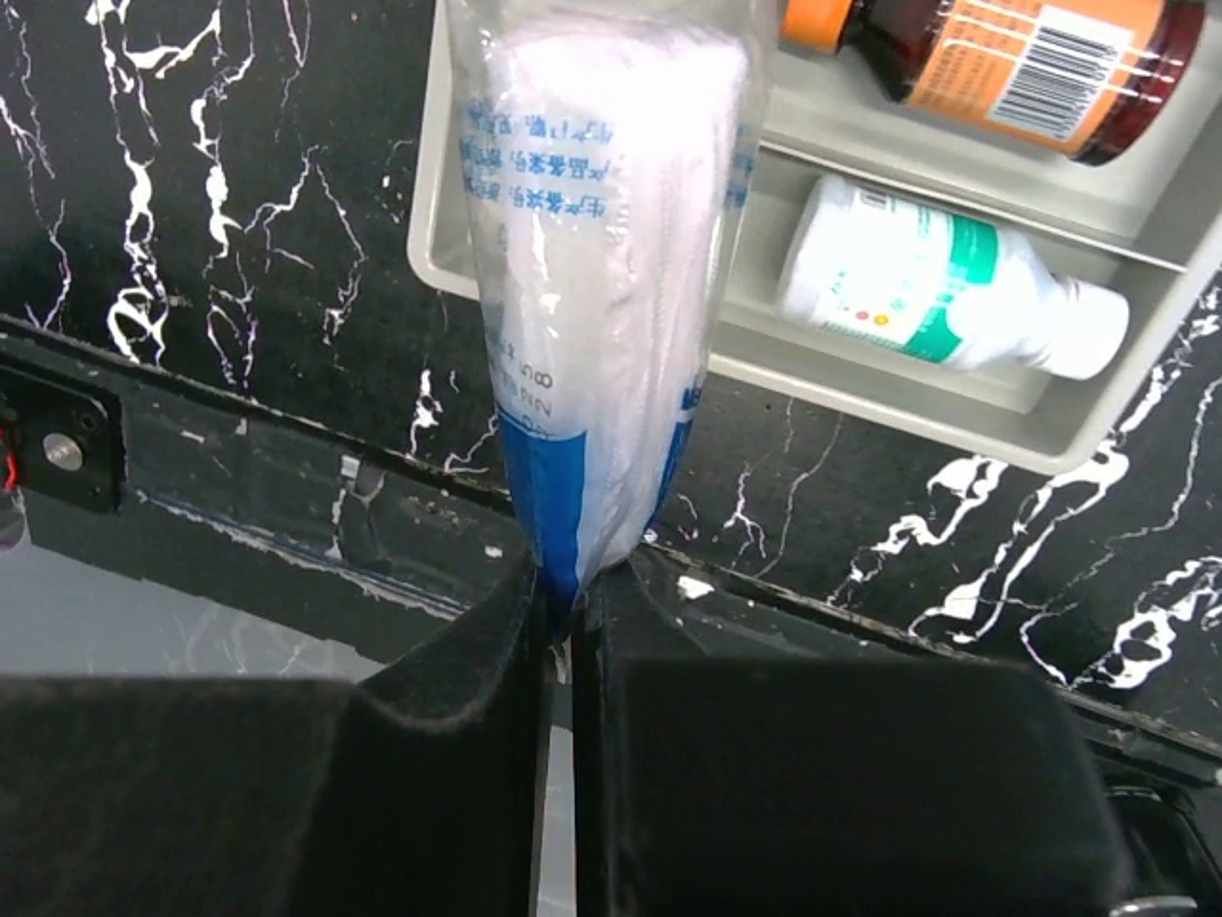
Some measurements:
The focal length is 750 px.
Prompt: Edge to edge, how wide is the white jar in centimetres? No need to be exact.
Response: 4 centimeters

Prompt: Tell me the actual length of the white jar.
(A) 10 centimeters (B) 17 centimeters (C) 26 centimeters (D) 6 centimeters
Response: A

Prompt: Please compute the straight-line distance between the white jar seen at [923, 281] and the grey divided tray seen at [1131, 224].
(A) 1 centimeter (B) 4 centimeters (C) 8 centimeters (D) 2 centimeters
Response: C

